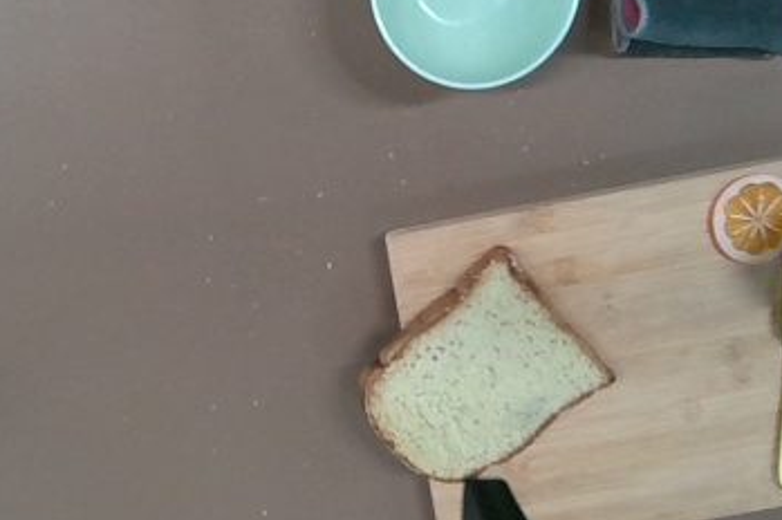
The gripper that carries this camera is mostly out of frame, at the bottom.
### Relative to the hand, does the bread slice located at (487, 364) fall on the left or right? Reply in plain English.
Horizontally, the bread slice located at (487, 364) is offset from the gripper to the right.

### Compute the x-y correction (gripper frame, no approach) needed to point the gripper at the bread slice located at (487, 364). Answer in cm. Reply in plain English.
The alignment correction needed for the bread slice located at (487, 364) in the tool frame is 15.2 cm to the right and 10.1 cm down.

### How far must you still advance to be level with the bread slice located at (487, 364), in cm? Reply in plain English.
The gripper's remaining advance to be level with the bread slice located at (487, 364) is 38.0 cm.

